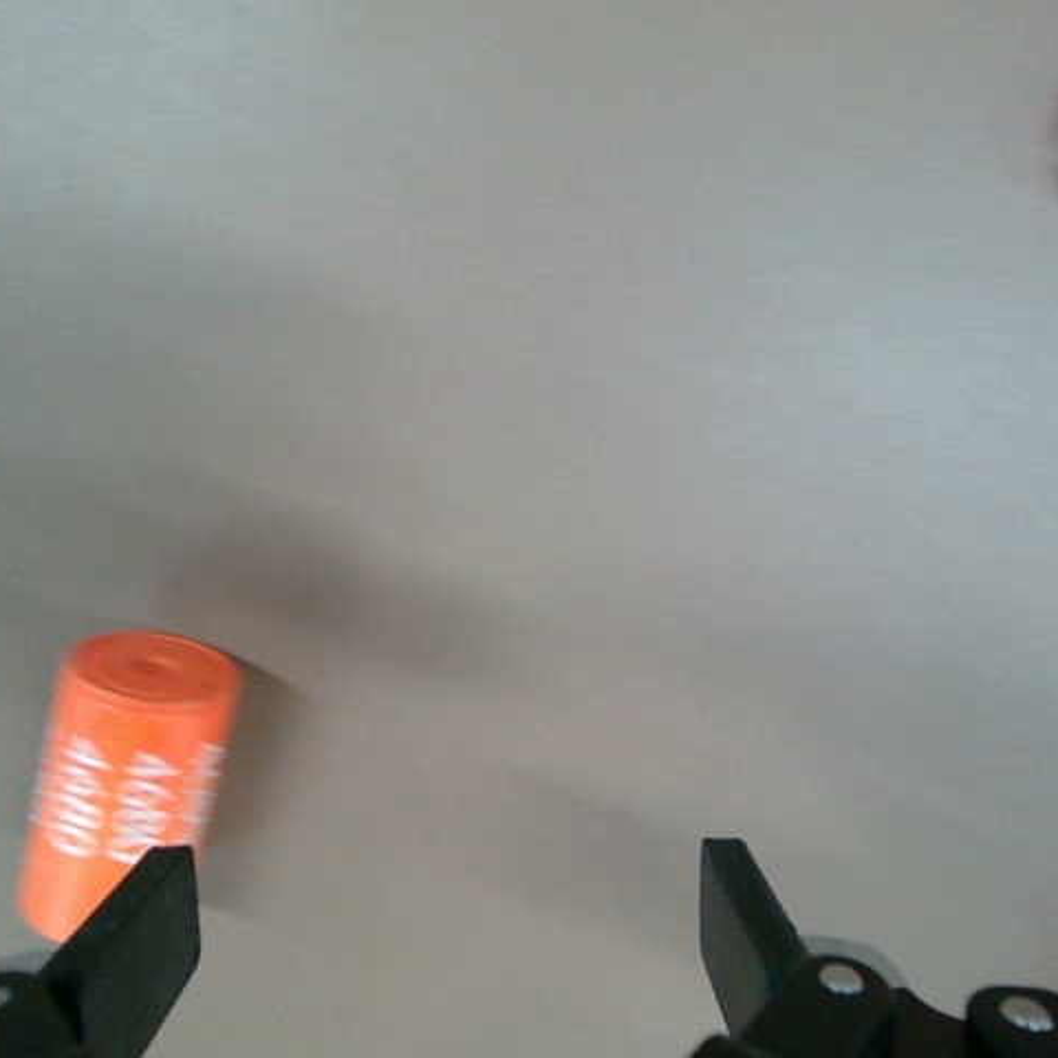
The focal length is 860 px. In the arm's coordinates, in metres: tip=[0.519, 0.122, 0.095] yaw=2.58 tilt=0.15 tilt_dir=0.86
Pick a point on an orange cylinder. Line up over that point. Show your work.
Orange cylinder: pixel (144, 699)
Where the gripper would land: (481, 657)
Error right in the picture ≈ -0.089 m
Error up in the picture ≈ 0.004 m
Picture right, in the arm's axes = (cos(yaw), sin(yaw)) = (cos(2.58), sin(2.58)) = (-0.846, 0.533)
Picture up, in the arm's axes = (-sin(yaw), cos(yaw)) = (-0.533, -0.846)
Move = error right × picture right + error up × picture up = -0.089 × (-0.846, 0.533) + 0.004 × (-0.533, -0.846) = (0.073, -0.051) m
Goal = tip + move = (0.519, 0.122) + (0.073, -0.051) = (0.592, 0.071) m
Length of the move = √(0.073² + (-0.051)²) = 0.089 m
Already lined up (within 0.02 m)? 0.089 ≥ 0.02, so no
